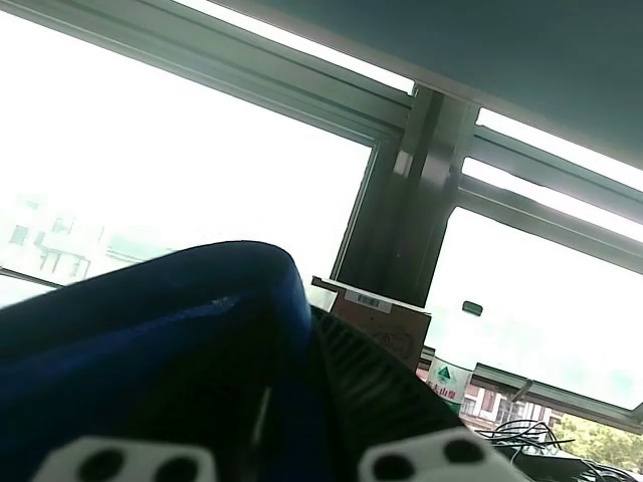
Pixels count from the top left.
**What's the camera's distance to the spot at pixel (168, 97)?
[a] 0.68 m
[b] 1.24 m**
[b]

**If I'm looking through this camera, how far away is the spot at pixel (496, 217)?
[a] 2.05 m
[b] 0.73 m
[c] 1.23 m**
[c]

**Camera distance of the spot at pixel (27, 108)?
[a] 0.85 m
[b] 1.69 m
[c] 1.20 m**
[c]

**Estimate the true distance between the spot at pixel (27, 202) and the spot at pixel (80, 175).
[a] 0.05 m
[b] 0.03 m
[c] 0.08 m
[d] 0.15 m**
[d]

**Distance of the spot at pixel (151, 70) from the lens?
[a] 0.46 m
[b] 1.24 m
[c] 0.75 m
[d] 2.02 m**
[b]

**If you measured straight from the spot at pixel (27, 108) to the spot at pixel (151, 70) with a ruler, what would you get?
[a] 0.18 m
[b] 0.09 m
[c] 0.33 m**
[c]

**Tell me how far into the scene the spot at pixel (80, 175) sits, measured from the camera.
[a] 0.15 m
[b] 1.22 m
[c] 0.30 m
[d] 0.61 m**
[b]

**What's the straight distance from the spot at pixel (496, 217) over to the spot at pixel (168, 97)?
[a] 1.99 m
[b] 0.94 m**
[b]

